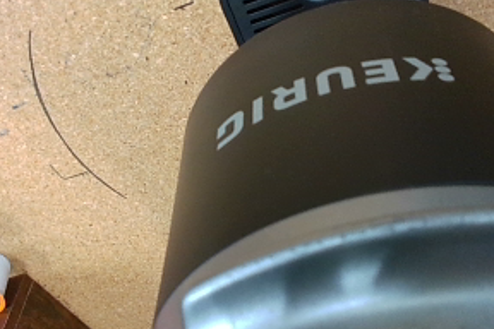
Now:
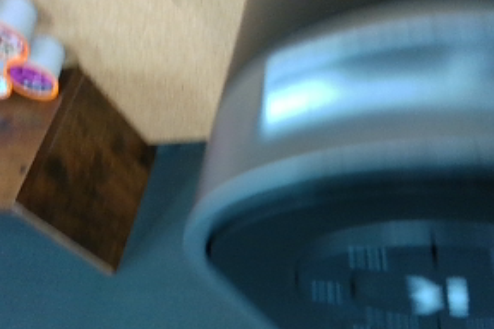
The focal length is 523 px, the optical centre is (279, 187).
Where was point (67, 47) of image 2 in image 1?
[13, 255]
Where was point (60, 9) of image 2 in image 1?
[2, 222]
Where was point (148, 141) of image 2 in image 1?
out of view
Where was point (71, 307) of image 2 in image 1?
out of view
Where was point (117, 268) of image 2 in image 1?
out of view
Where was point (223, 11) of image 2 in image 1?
[169, 195]
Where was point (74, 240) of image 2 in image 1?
out of view
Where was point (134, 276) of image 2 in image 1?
out of view
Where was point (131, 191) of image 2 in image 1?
out of view
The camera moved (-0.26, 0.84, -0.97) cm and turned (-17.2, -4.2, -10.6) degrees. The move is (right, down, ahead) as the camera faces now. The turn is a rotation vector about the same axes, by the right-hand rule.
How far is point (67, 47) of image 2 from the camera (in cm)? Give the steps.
In image 1: (13, 255)
Lens distortion: small
Without the rotation = (13, 255) rotated by (17.2, 4.2, 10.6) degrees = (62, 52)
Disparity in x = 62 − 67 = -5 px, too small to triangulate
Depth ≈ 52.1 cm
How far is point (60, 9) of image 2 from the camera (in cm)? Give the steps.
In image 1: (2, 222)
Lens distortion: small
Without the rotation = (2, 222) rotated by (17.2, 4.2, 10.6) degrees = (53, 16)
Disparity in x = 53 − 60 = -7 px, too small to triangulate
Depth ≈ 47.8 cm
